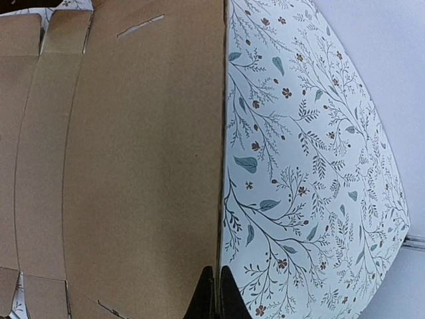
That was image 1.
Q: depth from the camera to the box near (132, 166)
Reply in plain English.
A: Roughly 14.5cm.
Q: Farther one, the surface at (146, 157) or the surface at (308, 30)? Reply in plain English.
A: The surface at (308, 30) is further away.
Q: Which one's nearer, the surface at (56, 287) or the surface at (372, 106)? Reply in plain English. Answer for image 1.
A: Should be the surface at (56, 287).
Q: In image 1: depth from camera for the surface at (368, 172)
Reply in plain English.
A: I'd estimate 37.0cm.
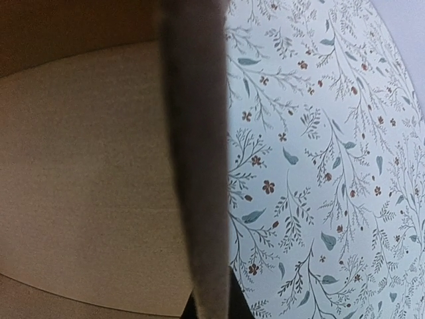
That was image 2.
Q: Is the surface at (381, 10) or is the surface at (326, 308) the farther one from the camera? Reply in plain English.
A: The surface at (381, 10), I'd say.
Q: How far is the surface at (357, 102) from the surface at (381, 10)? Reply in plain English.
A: About 34.9cm apart.
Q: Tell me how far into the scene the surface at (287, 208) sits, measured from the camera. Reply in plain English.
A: Its depth is about 27.3cm.
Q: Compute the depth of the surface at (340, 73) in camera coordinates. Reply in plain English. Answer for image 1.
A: Around 36.7cm.
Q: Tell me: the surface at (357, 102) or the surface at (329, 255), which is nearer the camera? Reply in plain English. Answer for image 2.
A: The surface at (329, 255) sits closer.
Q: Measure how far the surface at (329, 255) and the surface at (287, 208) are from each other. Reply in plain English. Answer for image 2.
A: It comes to 10.2cm.
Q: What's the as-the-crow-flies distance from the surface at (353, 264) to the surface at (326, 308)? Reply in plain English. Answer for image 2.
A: About 7.8cm, straight-line.
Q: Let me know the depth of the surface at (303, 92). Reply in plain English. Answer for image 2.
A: Close to 30.5cm.
